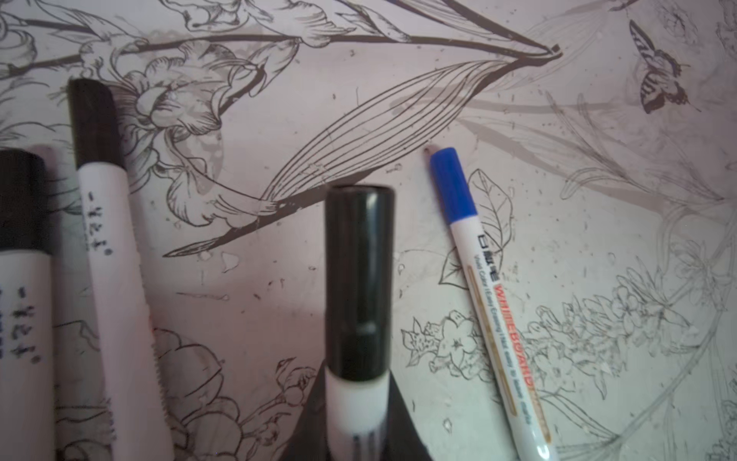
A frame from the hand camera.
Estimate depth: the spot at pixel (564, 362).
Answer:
128 millimetres from the camera.
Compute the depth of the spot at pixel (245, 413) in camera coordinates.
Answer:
The depth is 95 millimetres.
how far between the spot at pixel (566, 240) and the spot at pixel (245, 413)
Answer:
Around 177 millimetres.
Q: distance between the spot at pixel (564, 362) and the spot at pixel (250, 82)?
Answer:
Best guess: 201 millimetres.
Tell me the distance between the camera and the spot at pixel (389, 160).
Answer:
It's roughly 134 millimetres from the lens.
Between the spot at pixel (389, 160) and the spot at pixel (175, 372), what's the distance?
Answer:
Roughly 122 millimetres.
